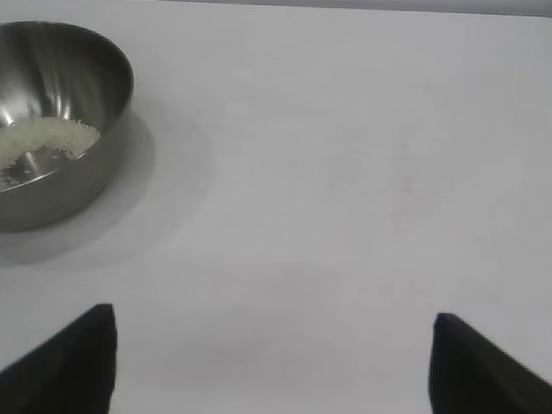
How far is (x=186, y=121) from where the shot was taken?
49.0cm

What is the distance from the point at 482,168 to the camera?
445 mm

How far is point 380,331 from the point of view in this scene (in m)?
0.352

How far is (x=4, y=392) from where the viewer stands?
8.3 cm

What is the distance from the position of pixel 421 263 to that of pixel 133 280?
0.209 meters

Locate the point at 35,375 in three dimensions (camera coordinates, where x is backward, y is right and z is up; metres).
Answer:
(-0.089, -0.040, -0.028)

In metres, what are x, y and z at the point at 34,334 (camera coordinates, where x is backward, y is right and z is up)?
(-0.352, -0.159, -0.084)

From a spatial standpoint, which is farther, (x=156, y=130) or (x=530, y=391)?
(x=156, y=130)

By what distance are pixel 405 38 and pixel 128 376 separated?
0.436 metres

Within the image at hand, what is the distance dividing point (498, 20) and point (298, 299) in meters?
0.417

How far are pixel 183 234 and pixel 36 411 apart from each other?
1.062 feet

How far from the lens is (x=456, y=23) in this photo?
585 mm

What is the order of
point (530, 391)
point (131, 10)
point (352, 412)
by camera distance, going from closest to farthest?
point (530, 391)
point (352, 412)
point (131, 10)

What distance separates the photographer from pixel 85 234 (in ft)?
1.336

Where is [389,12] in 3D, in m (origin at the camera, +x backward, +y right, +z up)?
(-0.601, 0.129, 0.220)

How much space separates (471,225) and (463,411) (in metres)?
0.325

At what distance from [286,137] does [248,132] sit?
3.5 cm

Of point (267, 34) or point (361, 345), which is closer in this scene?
point (361, 345)

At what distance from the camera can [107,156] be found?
37.4cm

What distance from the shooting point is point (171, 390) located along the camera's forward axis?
0.329 m

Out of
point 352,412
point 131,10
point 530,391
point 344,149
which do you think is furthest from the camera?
point 131,10

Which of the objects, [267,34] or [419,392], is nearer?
[419,392]

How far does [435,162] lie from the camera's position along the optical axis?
450mm
